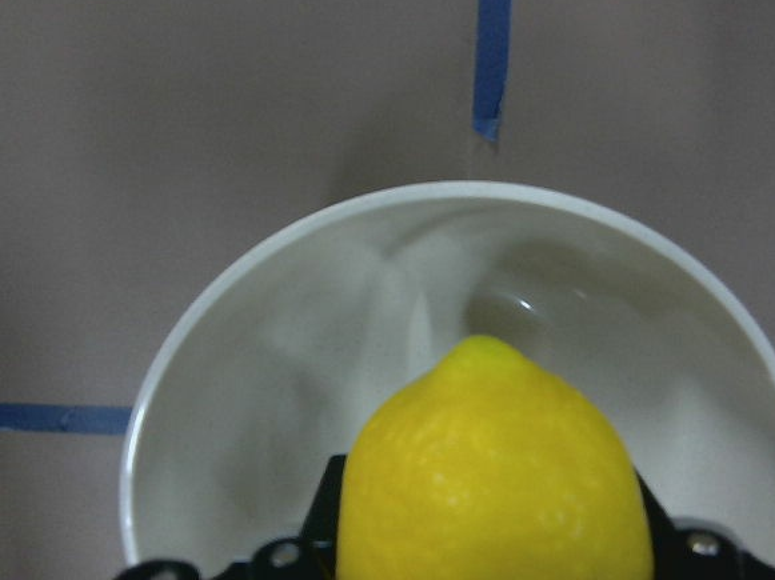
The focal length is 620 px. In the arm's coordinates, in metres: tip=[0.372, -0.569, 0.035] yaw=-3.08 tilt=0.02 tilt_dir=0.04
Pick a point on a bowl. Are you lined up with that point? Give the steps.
Bowl: pixel (354, 339)
Going straight down, the gripper lands at: (475, 483)
Gap right in the picture ≈ -0.035 m
Gap up in the picture ≈ 0.030 m
Picture right, in the arm's axes = (cos(yaw), sin(yaw)) = (cos(-3.08), sin(-3.08)) = (-0.998, -0.062)
Picture up, in the arm's axes = (-sin(yaw), cos(yaw)) = (0.062, -0.998)
Move = gap right * picture right + gap up * picture up = -0.035 * (-0.998, -0.062) + 0.030 * (0.062, -0.998) = (0.037, -0.028) m
New position = tip + move = (0.372, -0.569) + (0.037, -0.028) = (0.409, -0.597) m
Length of the move = sqrt(0.037^2 + (-0.028)^2) = 0.046 m
Lined up (within 0.02 m)? 0.046 >= 0.02, so no
